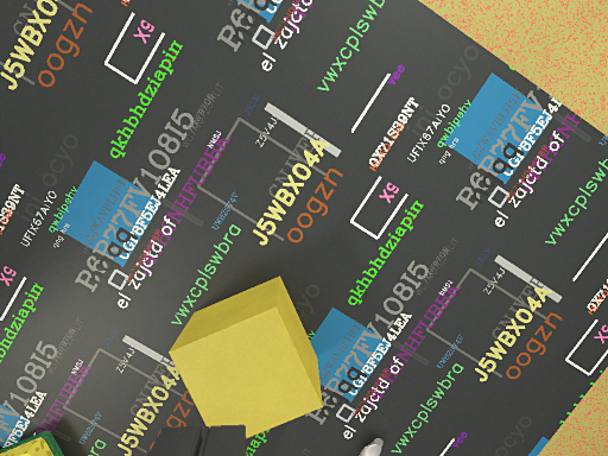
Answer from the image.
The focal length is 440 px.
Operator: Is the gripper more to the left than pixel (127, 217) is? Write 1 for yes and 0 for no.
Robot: 0
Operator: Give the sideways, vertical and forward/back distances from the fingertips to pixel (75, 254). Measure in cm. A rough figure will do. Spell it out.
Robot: Eleven centimetres left / zero centimetres up / seventeen centimetres forward
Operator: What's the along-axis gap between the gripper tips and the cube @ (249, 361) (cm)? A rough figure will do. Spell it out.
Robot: Eleven centimetres
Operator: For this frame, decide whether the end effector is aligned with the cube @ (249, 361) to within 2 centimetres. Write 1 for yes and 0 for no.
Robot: 0
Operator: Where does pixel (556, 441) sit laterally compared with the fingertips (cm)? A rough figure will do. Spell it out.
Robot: Nineteen centimetres right
